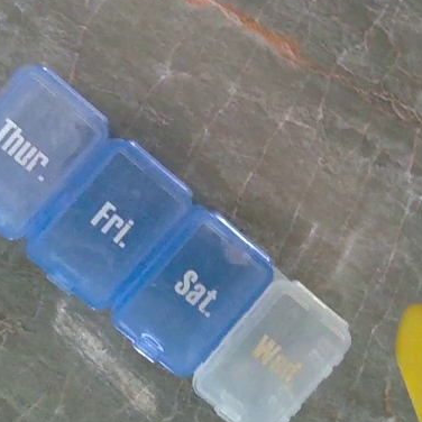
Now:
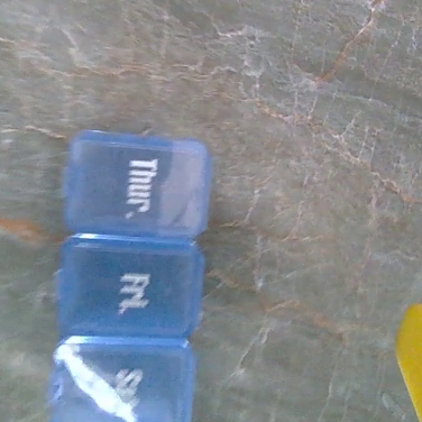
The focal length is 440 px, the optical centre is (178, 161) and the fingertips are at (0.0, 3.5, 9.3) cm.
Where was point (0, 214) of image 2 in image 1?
[269, 26]
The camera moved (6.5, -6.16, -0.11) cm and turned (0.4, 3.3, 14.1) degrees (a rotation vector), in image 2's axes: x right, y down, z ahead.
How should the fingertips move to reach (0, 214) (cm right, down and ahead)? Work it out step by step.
In image 1: (269, 26)
Lens distortion: small
Corrected for the turn = (269, 26) rotated by (-0.4, -3.3, -14.1) degrees = (208, 16)
Parallax in x = 208 - 0 = 208 px
Pixels from centre = 208 - 178 = 30 px
Depth = (focal length * move right - pixels from centre * move ahead) / parallax = (440 * 6.5 - 30 * (-0.11)) / 208 = (2860 - (-3.3)) / 208 = 2863.3 / 208 = 13.8 cm
Right of the camera = (x - centre x) * depth / focal length = (0 - 178) * 13.8 / 440 = -5.6 cm
Down from the camera = (y - centre y) * depth / focal length = (214 - 161) * 13.8 / 440 = 1.7 cm
Offset = (right, down, depth) - fingertips = (-5.6, 1.7, 13.8) - (0.0, 3.5, 9.3) = (-5.6, -1.8, 4.5) cm
Between the fingers? no
